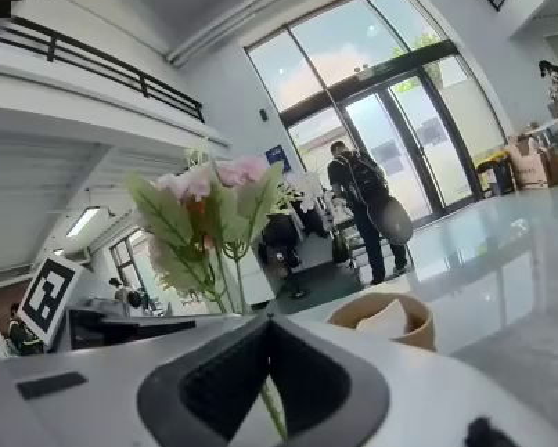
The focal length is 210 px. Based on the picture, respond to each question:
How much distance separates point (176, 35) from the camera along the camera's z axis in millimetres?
3167

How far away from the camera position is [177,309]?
4143mm

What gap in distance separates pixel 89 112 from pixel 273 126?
2.708 m

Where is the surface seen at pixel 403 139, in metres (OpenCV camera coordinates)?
(2.152, -1.423, 3.152)

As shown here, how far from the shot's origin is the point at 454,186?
299.9 cm

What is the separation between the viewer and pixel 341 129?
11.073 feet

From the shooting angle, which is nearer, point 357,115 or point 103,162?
point 103,162

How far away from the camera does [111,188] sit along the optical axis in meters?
2.947

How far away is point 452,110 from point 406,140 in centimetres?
110.2

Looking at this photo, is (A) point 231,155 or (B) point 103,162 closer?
(B) point 103,162

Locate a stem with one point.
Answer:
[272, 406]

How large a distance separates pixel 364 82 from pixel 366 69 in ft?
0.828

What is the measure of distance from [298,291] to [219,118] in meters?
3.335

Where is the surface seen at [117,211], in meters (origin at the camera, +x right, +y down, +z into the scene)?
(-3.598, -0.242, 3.926)

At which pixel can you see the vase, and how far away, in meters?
(384, 321), 0.324 meters

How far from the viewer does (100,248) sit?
4.985m

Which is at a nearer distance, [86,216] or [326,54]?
[86,216]

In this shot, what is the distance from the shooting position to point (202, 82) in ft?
11.707

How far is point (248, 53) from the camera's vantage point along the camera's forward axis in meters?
3.555
